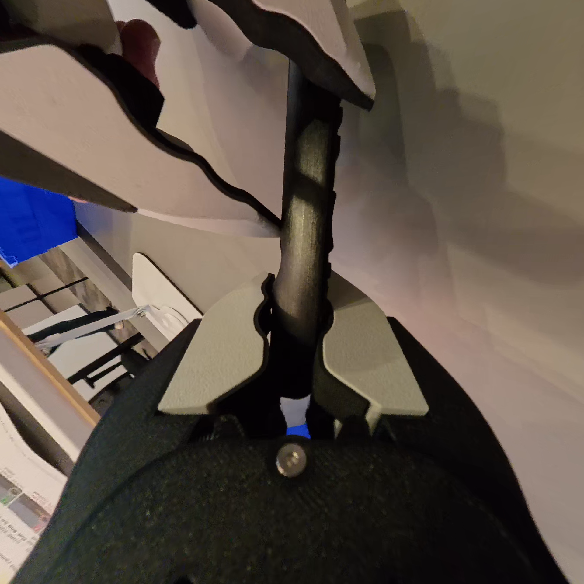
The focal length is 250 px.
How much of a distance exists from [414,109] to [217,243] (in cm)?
19.1

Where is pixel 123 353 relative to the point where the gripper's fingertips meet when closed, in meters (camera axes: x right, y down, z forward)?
(-1.215, 0.452, 1.621)

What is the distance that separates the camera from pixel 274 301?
97 millimetres

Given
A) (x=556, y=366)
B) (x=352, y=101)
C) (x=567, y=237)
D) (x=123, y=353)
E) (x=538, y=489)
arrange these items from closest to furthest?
(x=352, y=101) < (x=567, y=237) < (x=556, y=366) < (x=538, y=489) < (x=123, y=353)

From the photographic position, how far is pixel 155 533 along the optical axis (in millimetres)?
40

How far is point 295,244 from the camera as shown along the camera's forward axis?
0.285 ft

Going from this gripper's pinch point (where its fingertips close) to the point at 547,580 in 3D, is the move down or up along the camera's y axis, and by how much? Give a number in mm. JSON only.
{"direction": "down", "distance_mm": 55}

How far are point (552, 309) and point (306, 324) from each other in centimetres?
13.7

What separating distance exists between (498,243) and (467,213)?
2.2cm

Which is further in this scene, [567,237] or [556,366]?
[556,366]

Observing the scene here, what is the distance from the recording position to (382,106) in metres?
0.124

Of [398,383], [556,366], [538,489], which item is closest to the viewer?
[398,383]

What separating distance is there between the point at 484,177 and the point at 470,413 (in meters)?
0.112

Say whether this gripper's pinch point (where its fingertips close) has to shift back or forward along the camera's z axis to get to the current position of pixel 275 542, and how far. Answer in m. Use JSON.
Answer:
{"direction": "back", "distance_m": 0.104}

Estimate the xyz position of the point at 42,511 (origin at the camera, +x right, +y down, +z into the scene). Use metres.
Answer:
(-0.259, 0.228, 0.254)

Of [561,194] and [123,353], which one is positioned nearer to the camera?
[561,194]

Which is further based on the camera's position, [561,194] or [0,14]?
[561,194]

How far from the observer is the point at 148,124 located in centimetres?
7.7

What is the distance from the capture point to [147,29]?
10.4cm

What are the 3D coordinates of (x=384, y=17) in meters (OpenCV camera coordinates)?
(0.041, -0.122, 0.109)

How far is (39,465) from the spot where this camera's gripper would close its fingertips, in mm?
338

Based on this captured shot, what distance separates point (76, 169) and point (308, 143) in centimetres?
7.2

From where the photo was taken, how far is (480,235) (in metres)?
0.130

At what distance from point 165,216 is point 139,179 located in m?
0.013

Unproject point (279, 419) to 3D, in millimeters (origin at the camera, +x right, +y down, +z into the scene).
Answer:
(-6, 57, 109)

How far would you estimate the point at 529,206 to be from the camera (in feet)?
0.373

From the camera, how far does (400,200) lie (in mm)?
141
